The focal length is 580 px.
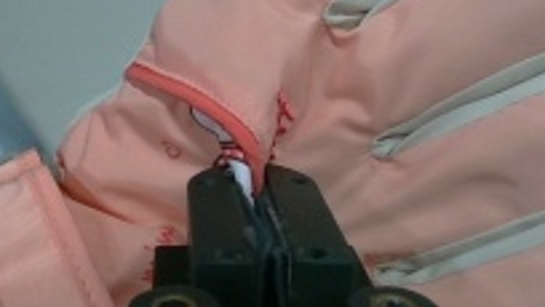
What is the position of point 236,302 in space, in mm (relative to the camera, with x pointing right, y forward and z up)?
(-5, 78, -20)

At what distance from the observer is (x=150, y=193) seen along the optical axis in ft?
0.390

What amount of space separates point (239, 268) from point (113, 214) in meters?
0.054

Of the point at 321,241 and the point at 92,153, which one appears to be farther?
the point at 92,153

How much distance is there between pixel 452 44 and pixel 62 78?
194 mm

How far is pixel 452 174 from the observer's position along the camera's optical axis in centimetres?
11.8

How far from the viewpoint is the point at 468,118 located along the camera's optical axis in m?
0.123

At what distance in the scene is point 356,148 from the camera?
12.4 centimetres

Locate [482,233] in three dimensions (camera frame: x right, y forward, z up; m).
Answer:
(0.040, 0.118, -0.016)

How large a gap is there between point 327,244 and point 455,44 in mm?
54

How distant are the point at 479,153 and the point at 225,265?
63 mm

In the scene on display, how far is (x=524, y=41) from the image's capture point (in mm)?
118

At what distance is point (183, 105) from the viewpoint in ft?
0.376

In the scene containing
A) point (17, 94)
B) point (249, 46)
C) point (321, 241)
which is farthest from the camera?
point (17, 94)

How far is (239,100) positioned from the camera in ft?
0.365

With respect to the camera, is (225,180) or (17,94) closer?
(225,180)

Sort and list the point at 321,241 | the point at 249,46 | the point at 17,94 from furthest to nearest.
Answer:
the point at 17,94
the point at 249,46
the point at 321,241

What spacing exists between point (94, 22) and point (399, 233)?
18.3 centimetres

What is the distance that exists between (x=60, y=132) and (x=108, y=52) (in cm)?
4.8

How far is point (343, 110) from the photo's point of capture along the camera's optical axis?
0.123 m

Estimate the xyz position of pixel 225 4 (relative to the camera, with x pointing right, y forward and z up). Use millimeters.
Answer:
(-10, 116, 29)

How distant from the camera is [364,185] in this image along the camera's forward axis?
0.123 meters

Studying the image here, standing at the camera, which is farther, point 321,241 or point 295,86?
point 295,86
